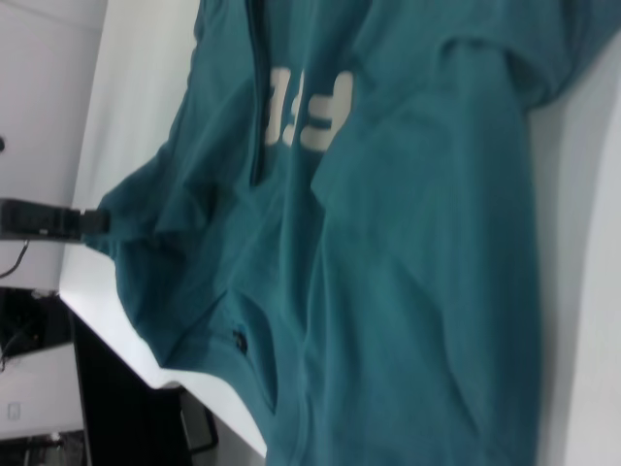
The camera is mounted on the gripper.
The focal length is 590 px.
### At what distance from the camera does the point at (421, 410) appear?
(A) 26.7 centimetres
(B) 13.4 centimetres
A

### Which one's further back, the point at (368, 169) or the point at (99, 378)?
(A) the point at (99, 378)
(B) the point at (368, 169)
A

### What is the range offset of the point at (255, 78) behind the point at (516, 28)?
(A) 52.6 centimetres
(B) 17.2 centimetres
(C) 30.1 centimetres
B

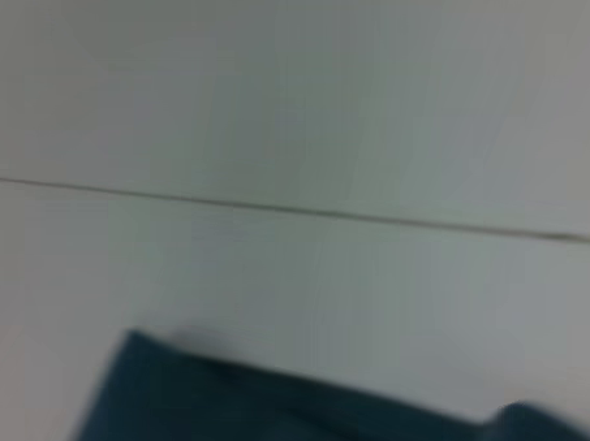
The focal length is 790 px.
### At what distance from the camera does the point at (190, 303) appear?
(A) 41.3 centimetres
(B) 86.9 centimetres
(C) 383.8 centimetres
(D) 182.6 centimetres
A

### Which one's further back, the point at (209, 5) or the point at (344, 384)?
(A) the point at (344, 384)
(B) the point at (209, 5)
B

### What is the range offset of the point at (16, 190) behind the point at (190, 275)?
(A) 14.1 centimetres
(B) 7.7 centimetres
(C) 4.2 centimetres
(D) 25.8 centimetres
B

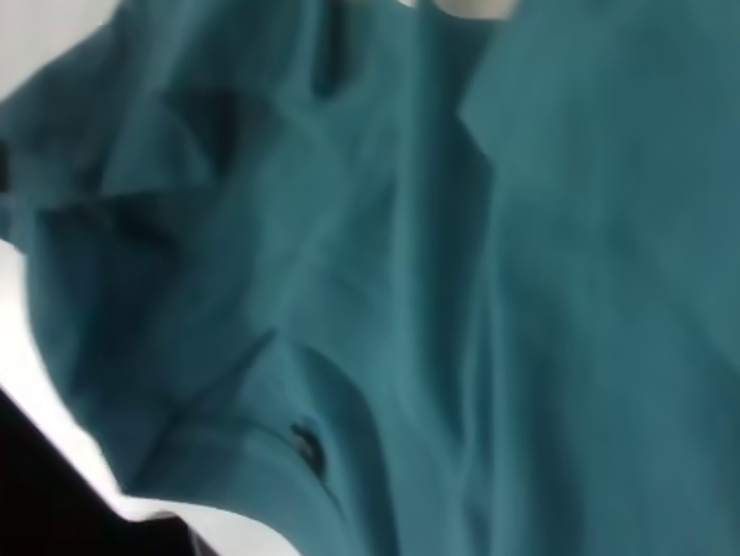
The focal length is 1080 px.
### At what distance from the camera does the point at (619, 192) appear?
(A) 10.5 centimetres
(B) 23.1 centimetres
B

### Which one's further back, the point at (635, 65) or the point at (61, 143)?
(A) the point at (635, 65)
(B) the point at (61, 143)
B

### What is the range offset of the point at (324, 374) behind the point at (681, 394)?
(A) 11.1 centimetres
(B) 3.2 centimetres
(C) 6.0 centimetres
A

